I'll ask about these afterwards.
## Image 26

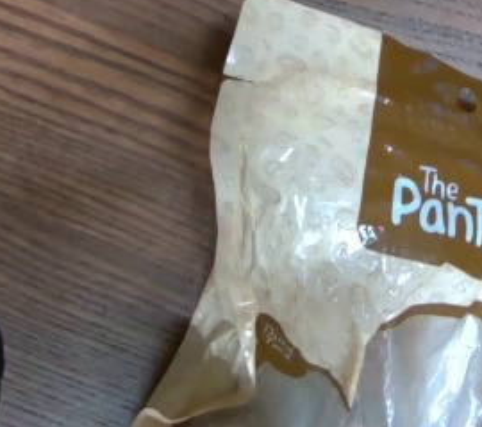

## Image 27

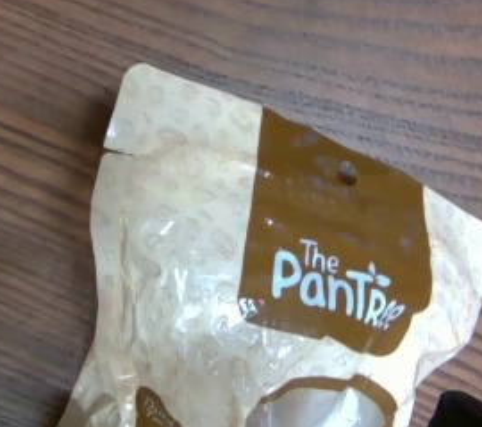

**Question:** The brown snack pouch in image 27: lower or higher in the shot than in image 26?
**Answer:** lower

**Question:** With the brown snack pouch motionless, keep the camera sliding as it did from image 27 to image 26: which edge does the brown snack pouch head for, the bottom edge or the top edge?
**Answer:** the top edge

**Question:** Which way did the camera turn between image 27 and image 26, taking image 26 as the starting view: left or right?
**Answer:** right

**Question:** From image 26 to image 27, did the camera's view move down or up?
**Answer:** up

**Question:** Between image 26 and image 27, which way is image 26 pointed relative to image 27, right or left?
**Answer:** left

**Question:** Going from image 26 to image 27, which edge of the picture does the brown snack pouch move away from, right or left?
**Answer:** right

